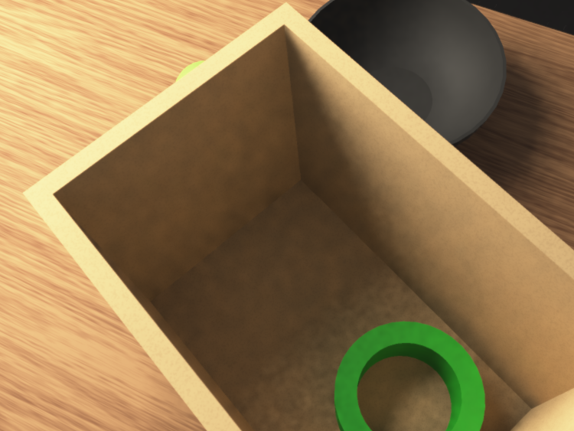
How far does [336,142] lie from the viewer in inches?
18.71

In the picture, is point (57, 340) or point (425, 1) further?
point (425, 1)

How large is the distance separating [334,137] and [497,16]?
0.311 m

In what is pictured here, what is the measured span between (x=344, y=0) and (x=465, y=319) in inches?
12.62

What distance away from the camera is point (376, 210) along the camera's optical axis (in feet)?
1.648

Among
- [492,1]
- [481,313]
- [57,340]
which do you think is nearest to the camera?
[481,313]

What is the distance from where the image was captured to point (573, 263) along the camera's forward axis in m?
0.338

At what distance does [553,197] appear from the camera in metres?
0.591

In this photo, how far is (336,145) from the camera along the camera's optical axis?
1.576 ft

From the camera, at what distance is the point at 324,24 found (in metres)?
0.629

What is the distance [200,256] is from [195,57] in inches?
8.86

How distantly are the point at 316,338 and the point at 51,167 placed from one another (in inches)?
12.09

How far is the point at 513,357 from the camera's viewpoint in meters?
0.476

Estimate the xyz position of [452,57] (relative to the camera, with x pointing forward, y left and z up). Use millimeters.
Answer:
(636, -161, 154)

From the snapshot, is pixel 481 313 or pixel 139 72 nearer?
pixel 481 313

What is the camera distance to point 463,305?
1.599 ft

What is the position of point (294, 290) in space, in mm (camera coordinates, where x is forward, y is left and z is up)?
(569, -6, -65)

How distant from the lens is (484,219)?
370 millimetres

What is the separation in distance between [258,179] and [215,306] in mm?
117

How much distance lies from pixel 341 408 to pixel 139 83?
15.22 inches

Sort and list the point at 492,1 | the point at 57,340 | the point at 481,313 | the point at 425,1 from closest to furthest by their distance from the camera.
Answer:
the point at 481,313 → the point at 57,340 → the point at 425,1 → the point at 492,1

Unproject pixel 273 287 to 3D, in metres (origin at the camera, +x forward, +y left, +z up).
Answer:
(0.571, 0.012, -0.063)
